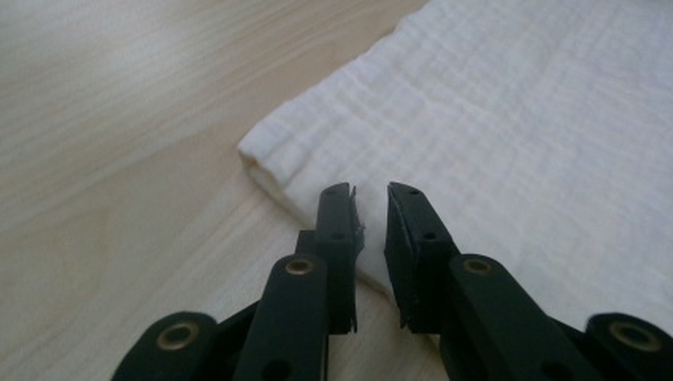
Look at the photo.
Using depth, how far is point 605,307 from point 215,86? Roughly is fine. 6 inches
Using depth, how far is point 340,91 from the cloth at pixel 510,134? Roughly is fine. 3 inches
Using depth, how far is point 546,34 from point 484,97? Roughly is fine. 3 inches
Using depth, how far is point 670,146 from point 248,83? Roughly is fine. 8 inches
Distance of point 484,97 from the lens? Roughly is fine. 7 inches
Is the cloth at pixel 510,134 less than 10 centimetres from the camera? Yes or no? no
